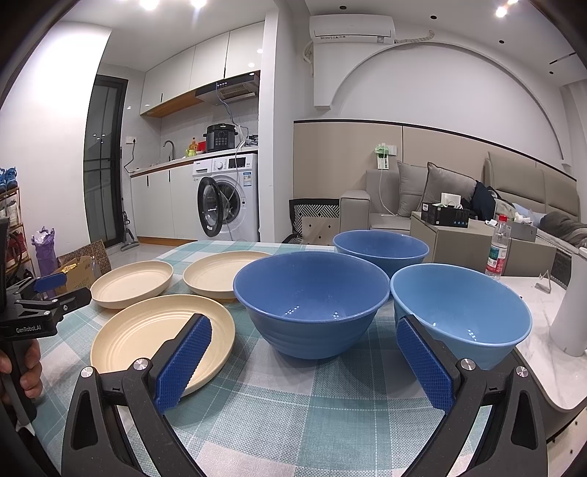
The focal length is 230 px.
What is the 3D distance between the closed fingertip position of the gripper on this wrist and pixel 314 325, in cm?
3.9

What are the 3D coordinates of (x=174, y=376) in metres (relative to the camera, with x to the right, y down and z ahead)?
(-0.049, 0.047, 0.066)

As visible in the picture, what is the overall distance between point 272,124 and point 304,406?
172.9cm

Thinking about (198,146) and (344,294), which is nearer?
(344,294)

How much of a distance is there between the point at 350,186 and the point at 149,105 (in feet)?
8.613

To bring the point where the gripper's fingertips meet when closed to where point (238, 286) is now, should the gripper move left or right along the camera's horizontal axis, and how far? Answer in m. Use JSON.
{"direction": "left", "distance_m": 0.070}

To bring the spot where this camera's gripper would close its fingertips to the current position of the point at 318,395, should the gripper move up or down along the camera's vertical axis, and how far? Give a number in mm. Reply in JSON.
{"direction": "down", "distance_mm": 98}

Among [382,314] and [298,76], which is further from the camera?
[298,76]

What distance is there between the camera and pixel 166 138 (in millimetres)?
2301

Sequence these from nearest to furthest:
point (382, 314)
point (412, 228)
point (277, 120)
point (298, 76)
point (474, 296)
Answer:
point (474, 296) < point (382, 314) < point (412, 228) < point (277, 120) < point (298, 76)

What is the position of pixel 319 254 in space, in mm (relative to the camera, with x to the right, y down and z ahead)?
(21, 2, 314)

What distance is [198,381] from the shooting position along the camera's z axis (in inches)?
6.24

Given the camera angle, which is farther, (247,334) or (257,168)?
(257,168)

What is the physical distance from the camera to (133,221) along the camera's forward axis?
2186mm

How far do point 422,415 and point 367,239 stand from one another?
0.343m

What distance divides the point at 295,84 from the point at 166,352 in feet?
7.896

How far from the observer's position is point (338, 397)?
0.587 feet

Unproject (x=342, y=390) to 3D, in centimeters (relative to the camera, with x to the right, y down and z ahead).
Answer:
(3.7, 13.3, 18.8)

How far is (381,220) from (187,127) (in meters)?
2.506

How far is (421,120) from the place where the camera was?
1.639 metres

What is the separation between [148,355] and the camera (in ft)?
0.659

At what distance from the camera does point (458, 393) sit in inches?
2.03

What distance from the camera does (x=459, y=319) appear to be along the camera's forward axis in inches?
9.08

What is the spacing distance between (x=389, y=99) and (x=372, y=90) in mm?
185

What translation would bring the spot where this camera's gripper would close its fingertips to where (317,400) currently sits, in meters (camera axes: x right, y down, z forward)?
(0.012, 0.100, 0.048)

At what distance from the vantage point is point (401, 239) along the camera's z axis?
412 millimetres

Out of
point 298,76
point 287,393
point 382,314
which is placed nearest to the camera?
point 287,393
